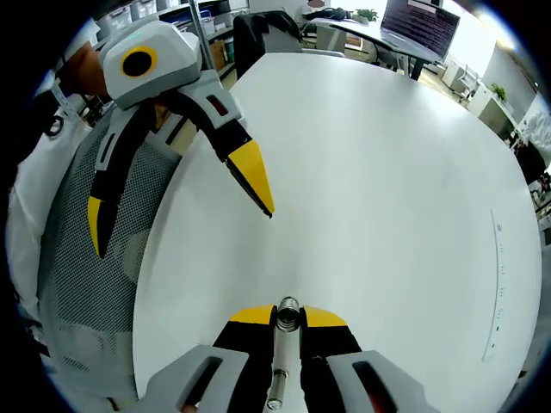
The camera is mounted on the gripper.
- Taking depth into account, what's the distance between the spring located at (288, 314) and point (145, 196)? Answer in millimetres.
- 255 mm
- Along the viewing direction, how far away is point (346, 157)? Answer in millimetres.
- 221 mm
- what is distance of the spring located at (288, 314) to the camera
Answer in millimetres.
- 105 mm
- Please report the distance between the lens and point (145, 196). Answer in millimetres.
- 215 mm
